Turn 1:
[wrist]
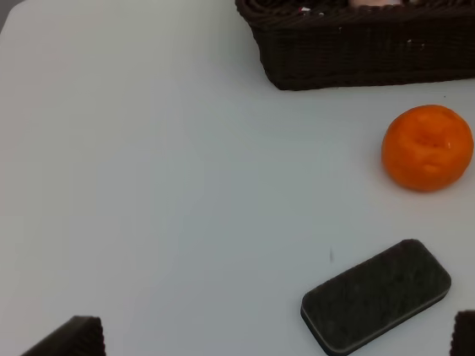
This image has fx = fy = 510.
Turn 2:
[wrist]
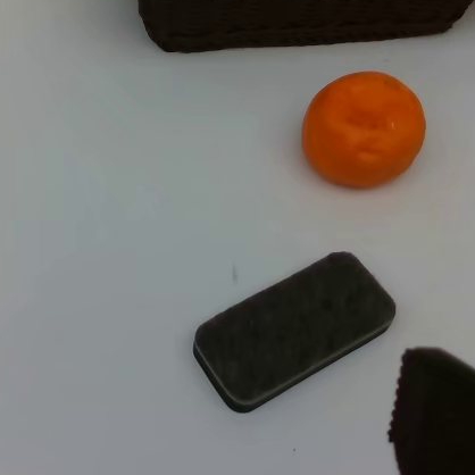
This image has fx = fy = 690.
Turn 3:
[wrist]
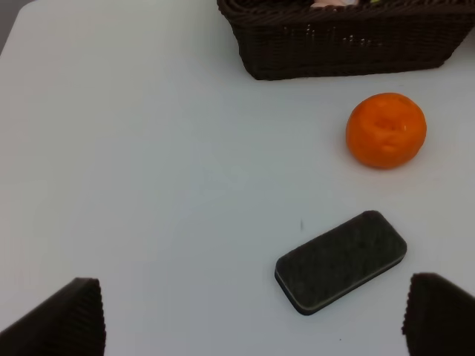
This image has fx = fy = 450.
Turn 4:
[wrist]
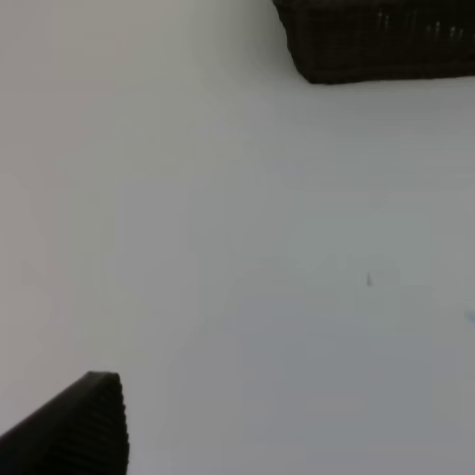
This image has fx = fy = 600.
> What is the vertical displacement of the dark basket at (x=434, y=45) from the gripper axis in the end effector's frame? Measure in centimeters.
up: 3.1 centimetres
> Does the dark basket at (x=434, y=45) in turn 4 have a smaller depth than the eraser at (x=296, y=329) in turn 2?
no
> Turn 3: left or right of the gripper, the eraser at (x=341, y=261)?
right
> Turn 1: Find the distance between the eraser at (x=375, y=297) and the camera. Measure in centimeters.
around 37.8 centimetres
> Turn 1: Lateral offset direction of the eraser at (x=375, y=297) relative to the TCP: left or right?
right
